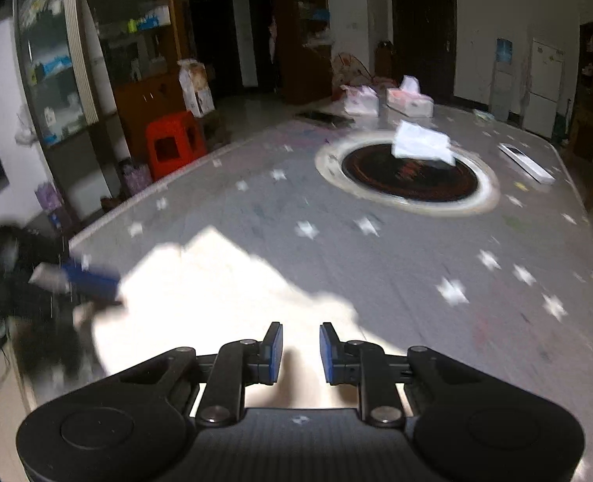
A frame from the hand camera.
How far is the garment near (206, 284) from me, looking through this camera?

0.25 m or so.

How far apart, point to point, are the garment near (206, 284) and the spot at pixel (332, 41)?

About 4.42 m.

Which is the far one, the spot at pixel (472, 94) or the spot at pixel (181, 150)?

I think the spot at pixel (472, 94).

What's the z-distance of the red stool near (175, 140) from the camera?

Estimated at 1.78 m.

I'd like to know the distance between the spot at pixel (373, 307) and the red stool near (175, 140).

Looks like 1.93 m.

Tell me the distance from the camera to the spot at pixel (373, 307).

Roughly 0.23 m.

